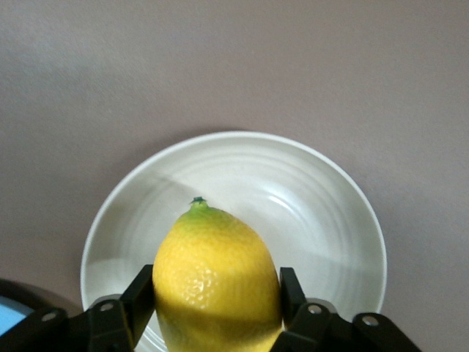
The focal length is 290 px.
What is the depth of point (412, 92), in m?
0.198
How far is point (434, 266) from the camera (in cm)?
22.2
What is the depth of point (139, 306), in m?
0.129
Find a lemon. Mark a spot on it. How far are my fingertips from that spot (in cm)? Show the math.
Where the fingertips would meet: at (218, 286), depth: about 16.4 cm
Lemon: at (217, 289), depth: about 11.6 cm
Forward = object depth - fingertip depth = 11.6 - 16.4 = -4.8 cm
Right of the fingertips: about 0.2 cm
Down from the fingertips: about -1.7 cm
Straight-line distance = sqrt(forward^2 + right^2 + down^2) = sqrt((-4.8)^2 + 0.2^2 + (-1.7)^2) = 5.1 cm
